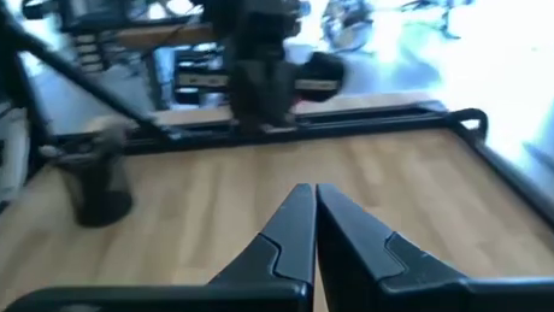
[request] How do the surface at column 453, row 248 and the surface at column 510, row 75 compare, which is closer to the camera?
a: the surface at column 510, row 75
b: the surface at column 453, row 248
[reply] b
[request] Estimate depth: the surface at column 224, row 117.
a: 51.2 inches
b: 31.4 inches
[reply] b
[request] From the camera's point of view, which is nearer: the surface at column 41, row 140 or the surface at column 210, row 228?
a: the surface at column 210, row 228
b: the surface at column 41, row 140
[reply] a
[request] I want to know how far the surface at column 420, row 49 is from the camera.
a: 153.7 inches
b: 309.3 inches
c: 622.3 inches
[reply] a
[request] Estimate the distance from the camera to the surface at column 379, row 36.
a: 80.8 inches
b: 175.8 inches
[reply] b
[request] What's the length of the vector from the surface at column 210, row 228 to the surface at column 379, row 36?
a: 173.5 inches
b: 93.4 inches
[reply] a
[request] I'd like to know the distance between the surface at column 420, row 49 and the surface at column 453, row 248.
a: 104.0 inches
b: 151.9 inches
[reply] b
